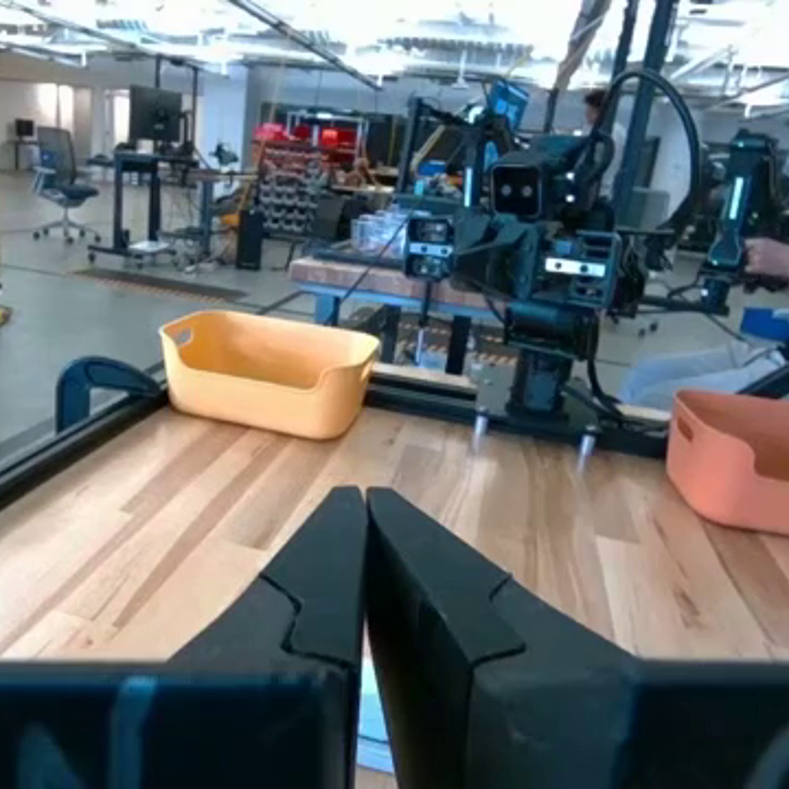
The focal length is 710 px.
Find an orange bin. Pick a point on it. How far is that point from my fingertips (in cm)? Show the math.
Where the fingertips would meet: pixel (375, 524), depth ≈ 11.0 cm
Orange bin: pixel (288, 364), depth ≈ 76.7 cm
Forward = object depth - fingertip depth = 76.7 - 11.0 = 65.7 cm
Right of the fingertips ≈ -3.3 cm
Down from the fingertips ≈ -5.8 cm
Straight-line distance = sqrt(forward^2 + right^2 + down^2) = sqrt(65.7^2 + (-3.3)^2 + (-5.8)^2) = 66.0 cm
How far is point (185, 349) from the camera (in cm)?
72.4
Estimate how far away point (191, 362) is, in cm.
74.2
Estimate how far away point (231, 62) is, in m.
4.666
